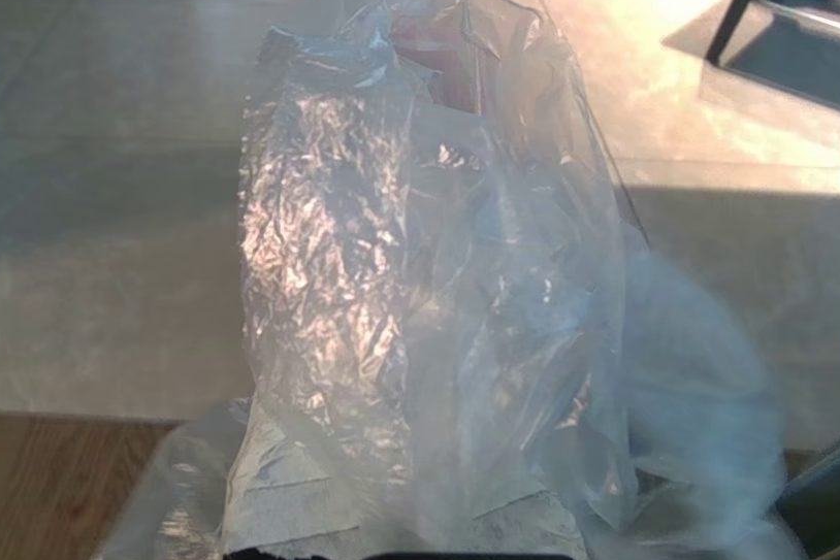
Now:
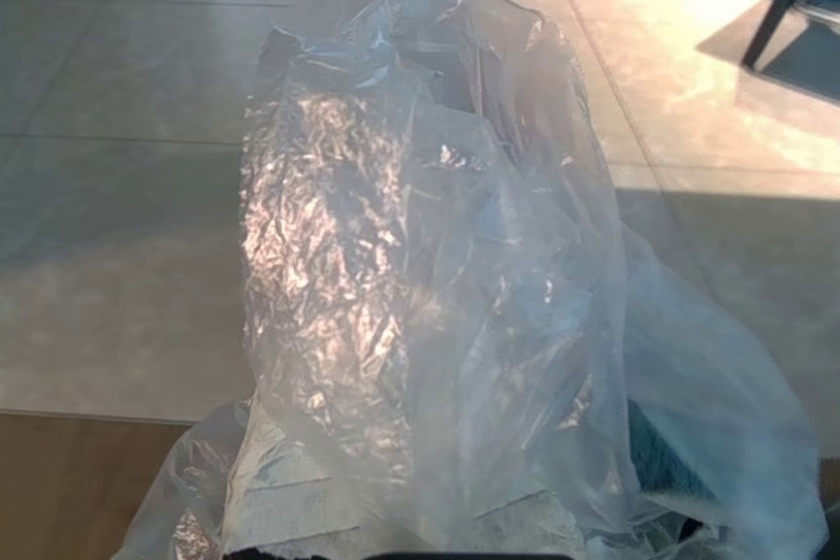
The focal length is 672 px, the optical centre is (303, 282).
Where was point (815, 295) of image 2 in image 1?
[768, 287]
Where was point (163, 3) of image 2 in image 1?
[131, 1]
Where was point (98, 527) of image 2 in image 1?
[41, 525]
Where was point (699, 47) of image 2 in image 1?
[664, 42]
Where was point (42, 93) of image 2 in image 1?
[5, 91]
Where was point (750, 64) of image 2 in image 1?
[714, 59]
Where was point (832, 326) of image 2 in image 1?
[783, 318]
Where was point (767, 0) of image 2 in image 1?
out of view
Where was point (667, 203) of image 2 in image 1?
[625, 197]
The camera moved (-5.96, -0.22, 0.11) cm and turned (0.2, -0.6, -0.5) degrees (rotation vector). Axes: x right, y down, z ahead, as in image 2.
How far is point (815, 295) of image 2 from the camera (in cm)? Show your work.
In image 1: (768, 287)
Lens distortion: too large to triangulate
Estimated depth ≈ 103.0 cm
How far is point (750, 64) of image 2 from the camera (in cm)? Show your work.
In image 1: (714, 59)
Lens distortion: too large to triangulate
Estimated depth ≈ 151.5 cm
